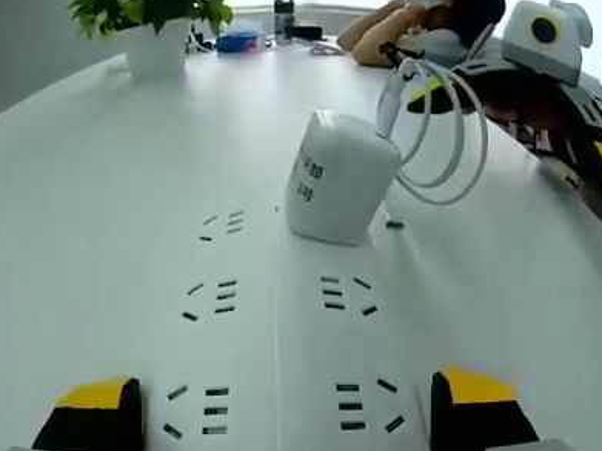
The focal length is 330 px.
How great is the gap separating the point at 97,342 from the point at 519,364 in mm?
204

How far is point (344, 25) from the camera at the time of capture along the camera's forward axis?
1.800 metres

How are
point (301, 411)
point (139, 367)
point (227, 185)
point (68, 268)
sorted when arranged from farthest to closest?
point (227, 185) > point (68, 268) > point (139, 367) > point (301, 411)

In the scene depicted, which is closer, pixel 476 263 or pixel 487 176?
pixel 476 263

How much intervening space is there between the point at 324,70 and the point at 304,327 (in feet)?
1.970

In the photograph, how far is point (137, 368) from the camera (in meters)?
0.119

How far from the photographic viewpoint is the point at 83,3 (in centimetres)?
48.8

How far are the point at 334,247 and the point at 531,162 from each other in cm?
31.6

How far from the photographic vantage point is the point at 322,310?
0.115m

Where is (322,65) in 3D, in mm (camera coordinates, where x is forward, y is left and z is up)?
(637, -50, 341)

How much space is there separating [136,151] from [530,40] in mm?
382

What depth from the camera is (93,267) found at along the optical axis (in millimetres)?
165

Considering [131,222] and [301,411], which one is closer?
[301,411]

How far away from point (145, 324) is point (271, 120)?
10.62 inches

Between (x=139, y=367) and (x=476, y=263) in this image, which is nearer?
(x=139, y=367)

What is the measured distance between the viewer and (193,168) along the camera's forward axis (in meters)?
0.259

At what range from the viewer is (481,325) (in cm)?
14.2

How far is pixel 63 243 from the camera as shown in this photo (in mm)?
180

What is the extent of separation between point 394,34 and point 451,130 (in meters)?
0.460

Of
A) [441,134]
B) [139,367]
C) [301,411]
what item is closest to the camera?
[301,411]

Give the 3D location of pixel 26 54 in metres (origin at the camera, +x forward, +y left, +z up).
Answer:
(1.463, 1.929, 1.250)

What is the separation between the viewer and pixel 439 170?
0.884ft

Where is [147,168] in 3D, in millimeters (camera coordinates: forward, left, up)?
(261, 135, 51)
